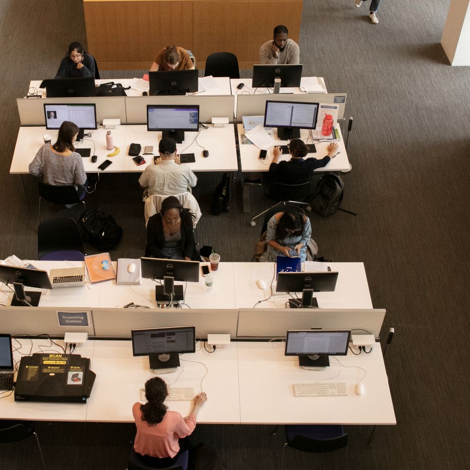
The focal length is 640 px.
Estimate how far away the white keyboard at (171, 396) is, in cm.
408.2
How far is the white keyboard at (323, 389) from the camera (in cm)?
416.0
